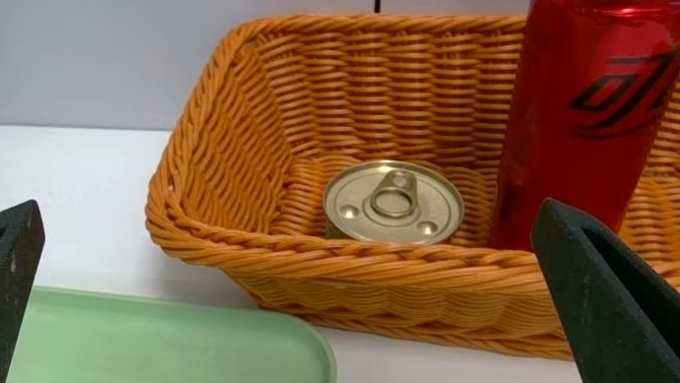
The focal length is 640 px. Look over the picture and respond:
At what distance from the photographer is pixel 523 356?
1.015 ft

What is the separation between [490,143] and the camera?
0.394m

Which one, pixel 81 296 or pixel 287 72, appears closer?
pixel 81 296

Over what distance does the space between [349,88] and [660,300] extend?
298mm

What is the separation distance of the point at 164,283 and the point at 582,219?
257 millimetres

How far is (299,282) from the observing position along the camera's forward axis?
27.1 centimetres

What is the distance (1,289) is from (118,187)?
32.3 cm

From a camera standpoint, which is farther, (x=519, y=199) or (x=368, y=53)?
(x=368, y=53)

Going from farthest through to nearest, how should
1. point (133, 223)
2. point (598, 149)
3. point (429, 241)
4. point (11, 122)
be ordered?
1. point (11, 122)
2. point (133, 223)
3. point (429, 241)
4. point (598, 149)

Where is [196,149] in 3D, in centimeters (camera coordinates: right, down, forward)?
(-6.8, -2.0, 29.6)

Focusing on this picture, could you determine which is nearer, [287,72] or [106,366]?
[106,366]

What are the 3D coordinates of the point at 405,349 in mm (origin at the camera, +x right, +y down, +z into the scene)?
(31, 75, 310)

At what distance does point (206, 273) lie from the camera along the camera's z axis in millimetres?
342

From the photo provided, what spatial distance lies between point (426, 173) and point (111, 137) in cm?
23.8

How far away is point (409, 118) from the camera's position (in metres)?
0.395

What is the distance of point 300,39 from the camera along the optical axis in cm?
37.9

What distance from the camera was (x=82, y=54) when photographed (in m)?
0.417

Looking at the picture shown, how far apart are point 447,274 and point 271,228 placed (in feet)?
0.467

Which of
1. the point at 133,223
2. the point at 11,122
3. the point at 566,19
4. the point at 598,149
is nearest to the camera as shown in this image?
the point at 566,19

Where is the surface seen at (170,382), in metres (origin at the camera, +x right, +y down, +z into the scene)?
(-0.079, 0.089, 0.285)

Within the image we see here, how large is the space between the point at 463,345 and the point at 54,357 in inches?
7.78

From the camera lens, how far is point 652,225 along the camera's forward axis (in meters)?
0.359

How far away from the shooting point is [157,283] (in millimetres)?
337
